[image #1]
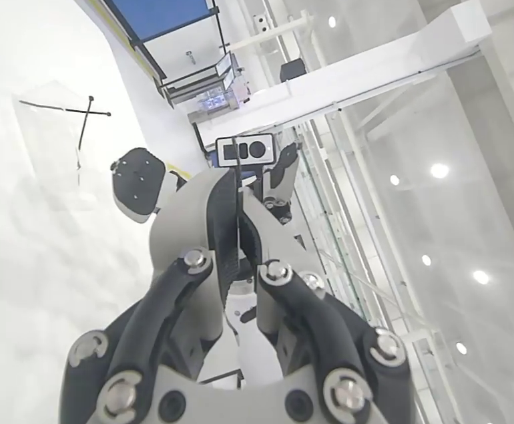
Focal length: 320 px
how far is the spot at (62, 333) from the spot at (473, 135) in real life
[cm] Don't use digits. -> Three hundred sixty-three centimetres
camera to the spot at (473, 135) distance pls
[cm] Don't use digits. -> Three hundred centimetres
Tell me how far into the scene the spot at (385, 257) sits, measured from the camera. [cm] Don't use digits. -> Four hundred ninety-six centimetres
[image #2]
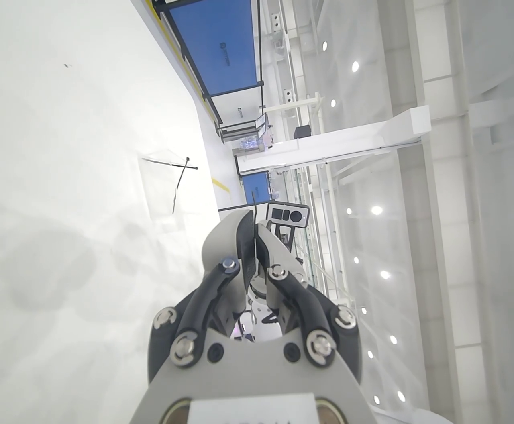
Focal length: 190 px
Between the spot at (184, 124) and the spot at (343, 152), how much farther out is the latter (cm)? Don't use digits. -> Two hundred thirty-two centimetres
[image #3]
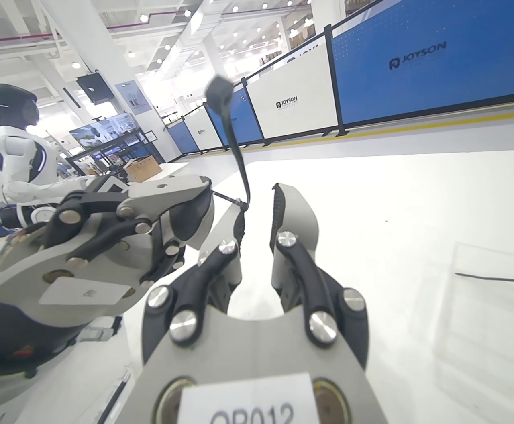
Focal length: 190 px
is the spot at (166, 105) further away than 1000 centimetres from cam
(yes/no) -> No
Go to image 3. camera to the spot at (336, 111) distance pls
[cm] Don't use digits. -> Two hundred twenty-four centimetres
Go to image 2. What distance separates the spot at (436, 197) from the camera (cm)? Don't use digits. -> Two hundred twenty centimetres
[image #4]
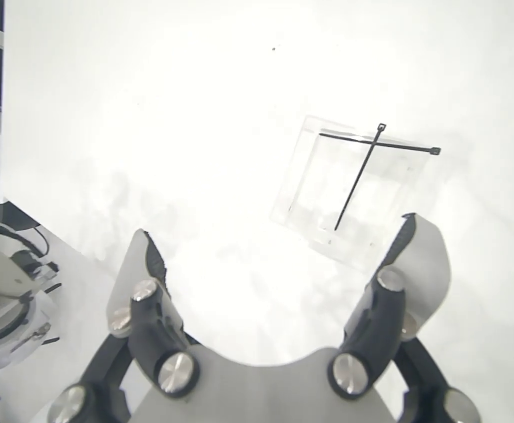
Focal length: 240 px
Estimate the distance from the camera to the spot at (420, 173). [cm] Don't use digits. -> Eighteen centimetres
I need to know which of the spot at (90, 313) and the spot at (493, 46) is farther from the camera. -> The spot at (90, 313)
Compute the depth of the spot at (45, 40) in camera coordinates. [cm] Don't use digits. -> Forty centimetres
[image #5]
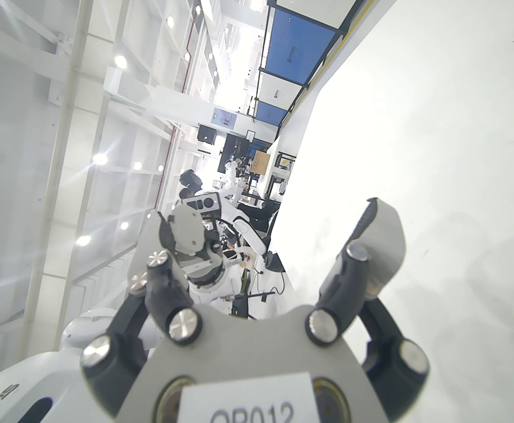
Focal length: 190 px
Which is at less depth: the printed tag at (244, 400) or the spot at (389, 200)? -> The printed tag at (244, 400)
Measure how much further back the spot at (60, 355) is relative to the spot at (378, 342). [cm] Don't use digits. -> Twenty-six centimetres
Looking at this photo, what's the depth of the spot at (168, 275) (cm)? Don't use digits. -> Eight centimetres
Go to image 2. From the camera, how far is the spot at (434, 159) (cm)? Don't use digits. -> Two hundred fifteen centimetres
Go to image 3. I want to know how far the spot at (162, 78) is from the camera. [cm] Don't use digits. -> Five hundred eight centimetres
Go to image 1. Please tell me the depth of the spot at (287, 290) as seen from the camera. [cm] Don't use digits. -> Nine centimetres
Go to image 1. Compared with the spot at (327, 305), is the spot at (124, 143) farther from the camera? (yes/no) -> Yes
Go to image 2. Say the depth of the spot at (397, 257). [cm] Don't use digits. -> Three hundred nine centimetres
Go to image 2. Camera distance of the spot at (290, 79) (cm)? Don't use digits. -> Four hundred centimetres
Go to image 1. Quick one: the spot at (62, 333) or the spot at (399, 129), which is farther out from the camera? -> The spot at (399, 129)
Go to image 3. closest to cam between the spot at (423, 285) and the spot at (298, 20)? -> The spot at (423, 285)
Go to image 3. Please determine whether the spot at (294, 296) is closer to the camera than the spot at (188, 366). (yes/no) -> No
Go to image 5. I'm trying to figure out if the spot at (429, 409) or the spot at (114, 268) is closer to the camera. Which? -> The spot at (429, 409)
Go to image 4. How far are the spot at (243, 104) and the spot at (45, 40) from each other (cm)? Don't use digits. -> Forty centimetres
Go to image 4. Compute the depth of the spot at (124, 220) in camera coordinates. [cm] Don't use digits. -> Thirty-five centimetres
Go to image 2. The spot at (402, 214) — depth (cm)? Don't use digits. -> Two hundred eighty-nine centimetres
